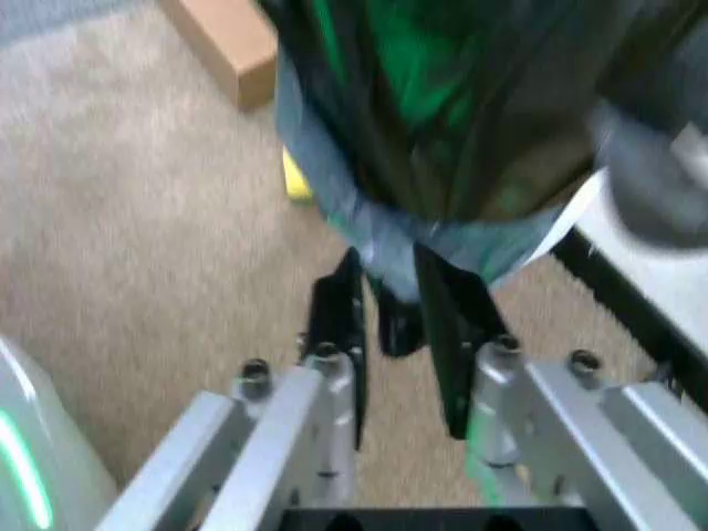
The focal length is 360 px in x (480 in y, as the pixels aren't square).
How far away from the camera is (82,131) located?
1.600ft

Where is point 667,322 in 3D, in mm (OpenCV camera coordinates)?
(428, 56, 475)

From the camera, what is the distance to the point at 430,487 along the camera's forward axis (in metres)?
0.37

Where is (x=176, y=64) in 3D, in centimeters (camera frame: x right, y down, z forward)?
(-27.8, -24.5, 57.6)

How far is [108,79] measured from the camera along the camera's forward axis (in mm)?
539

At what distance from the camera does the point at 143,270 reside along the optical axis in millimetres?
416

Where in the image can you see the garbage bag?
[443, 132]

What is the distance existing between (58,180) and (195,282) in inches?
8.26

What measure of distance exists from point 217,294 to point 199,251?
52mm

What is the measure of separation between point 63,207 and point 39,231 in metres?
0.03

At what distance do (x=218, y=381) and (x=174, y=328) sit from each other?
0.230 feet

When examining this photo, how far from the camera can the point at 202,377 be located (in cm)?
37.6

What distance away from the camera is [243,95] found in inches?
21.28

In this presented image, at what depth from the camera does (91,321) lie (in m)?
0.38

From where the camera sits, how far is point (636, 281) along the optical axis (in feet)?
1.59
